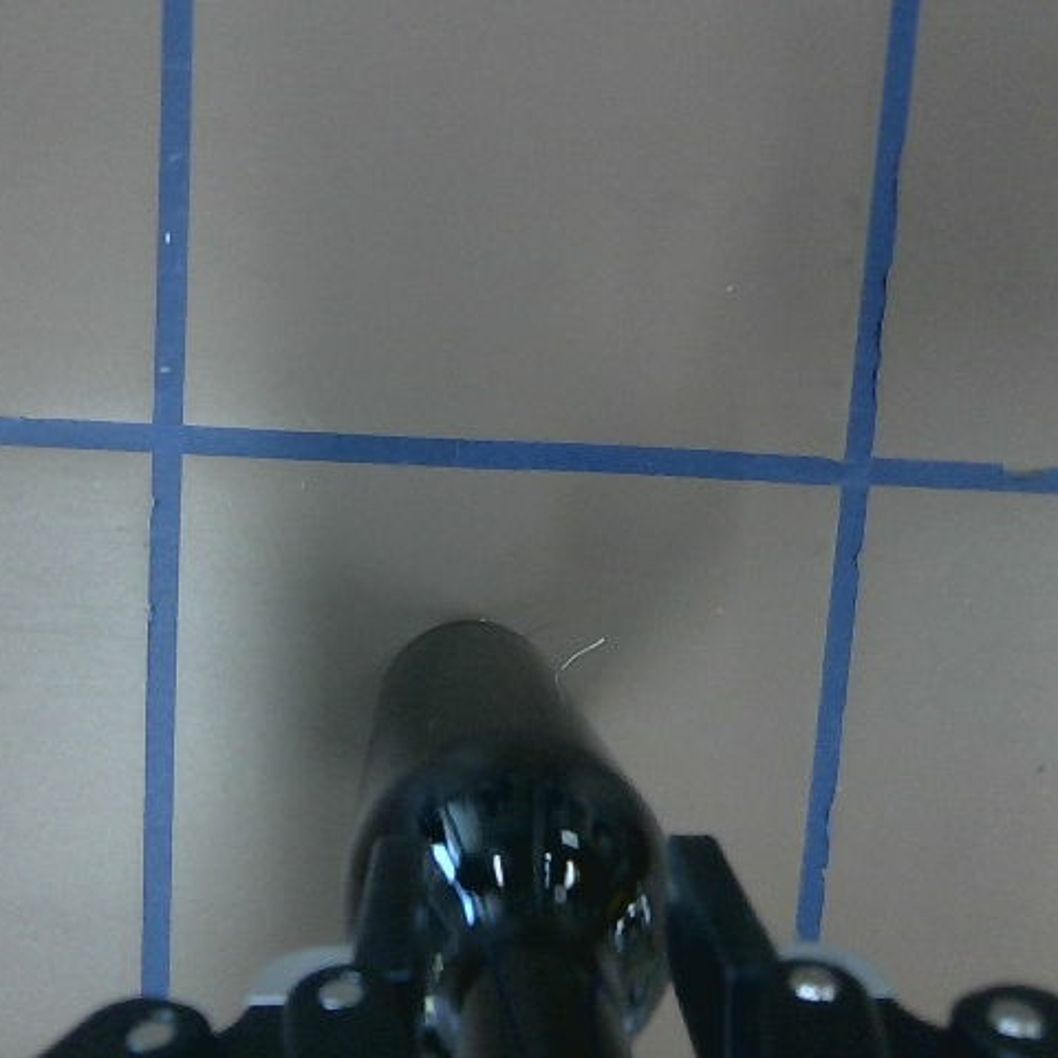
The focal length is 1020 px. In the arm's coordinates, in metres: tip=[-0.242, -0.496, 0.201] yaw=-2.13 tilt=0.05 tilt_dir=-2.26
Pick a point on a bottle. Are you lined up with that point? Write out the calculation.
Bottle: at (494, 818)
Spot straight below the gripper: (524, 822)
Error right in the picture ≈ -0.004 m
Error up in the picture ≈ 0.000 m
Picture right, in the arm's axes = (cos(yaw), sin(yaw)) = (cos(-2.13), sin(-2.13)) = (-0.531, -0.848)
Picture up, in the arm's axes = (-sin(yaw), cos(yaw)) = (0.848, -0.531)
Move = error right × picture right + error up × picture up = -0.004 × (-0.531, -0.848) + 0.000 × (0.848, -0.531) = (0.002, 0.003) m
Goal = tip + move = (-0.242, -0.496) + (0.002, 0.003) = (-0.240, -0.493) m
Length of the move = √(0.002² + 0.003²) = 0.004 m
Lined up (within 0.02 m)? 0.004 < 0.02, so yes
